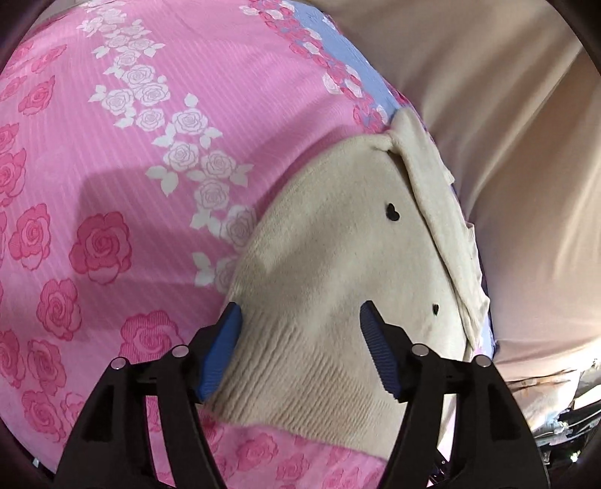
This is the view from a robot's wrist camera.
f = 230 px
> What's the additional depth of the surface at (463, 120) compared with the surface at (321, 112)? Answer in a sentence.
Seen from the camera, the surface at (463, 120) lies further off than the surface at (321, 112) by about 17.0 cm.
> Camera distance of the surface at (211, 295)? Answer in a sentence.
From the viewpoint of this photo, the surface at (211, 295) is 12.0 cm away.
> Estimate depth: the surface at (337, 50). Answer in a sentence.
Looking through the camera, the surface at (337, 50) is about 28.9 cm away.
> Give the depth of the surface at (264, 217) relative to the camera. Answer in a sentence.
The surface at (264, 217) lies at roughly 14.1 cm from the camera.
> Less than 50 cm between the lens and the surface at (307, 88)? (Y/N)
Y
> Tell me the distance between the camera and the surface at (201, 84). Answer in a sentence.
The camera is separated from the surface at (201, 84) by 13.3 cm.
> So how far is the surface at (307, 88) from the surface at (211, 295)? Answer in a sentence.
The Euclidean distance from the surface at (307, 88) to the surface at (211, 295) measures 22.4 cm.
